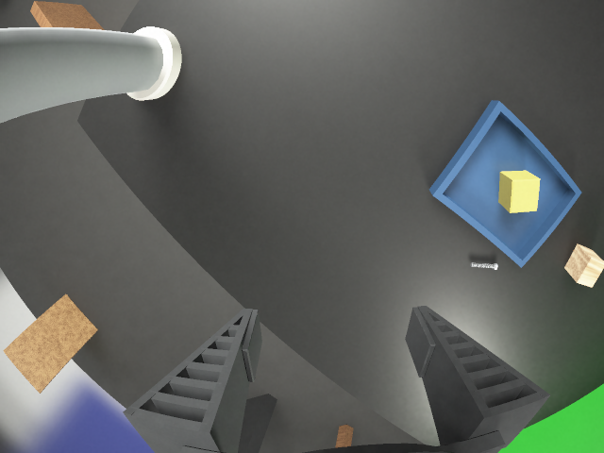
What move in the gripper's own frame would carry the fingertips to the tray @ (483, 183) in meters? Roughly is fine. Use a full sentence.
The hand-frame displacement from the fingertips to the tray is 0.17 metres right, 0.03 metres up and 0.17 metres forward.
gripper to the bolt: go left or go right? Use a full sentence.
Aligning the TCP with the bolt requires a shift to the right.
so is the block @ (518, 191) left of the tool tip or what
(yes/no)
no
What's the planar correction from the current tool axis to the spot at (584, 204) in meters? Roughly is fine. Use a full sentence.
Aiming the tool tip at the spot at (584, 204) without moving forward requires 0.32 metres right and 0.02 metres up.
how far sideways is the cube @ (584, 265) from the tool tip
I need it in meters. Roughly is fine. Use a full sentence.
The arm's lateral step to align the jaws with the cube @ (584, 265) is 0.32 metres right.
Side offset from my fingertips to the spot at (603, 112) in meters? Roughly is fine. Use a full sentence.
For the fingers to line up with the spot at (603, 112), the hand should shift 0.32 metres right.
